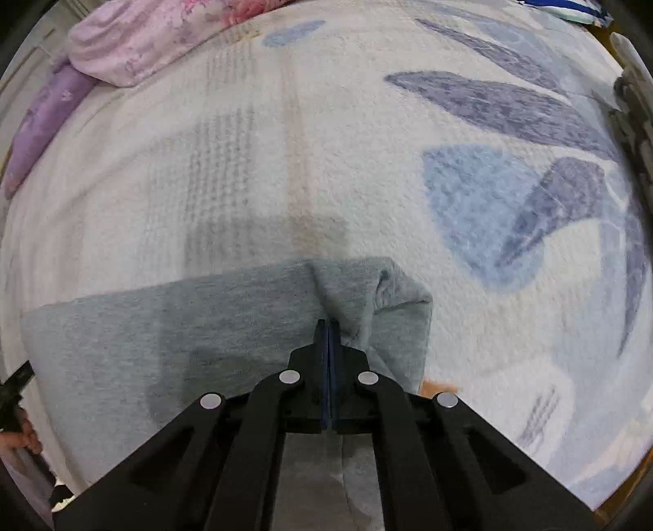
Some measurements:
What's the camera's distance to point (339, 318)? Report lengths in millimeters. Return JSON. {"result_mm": 119}
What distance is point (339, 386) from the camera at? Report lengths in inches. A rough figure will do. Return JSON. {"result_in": 3}
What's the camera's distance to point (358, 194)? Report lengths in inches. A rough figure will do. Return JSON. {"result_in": 5}
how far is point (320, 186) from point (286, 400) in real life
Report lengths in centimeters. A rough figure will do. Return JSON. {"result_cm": 11}
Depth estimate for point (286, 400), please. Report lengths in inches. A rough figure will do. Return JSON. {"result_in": 3}
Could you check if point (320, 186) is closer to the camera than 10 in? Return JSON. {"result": true}
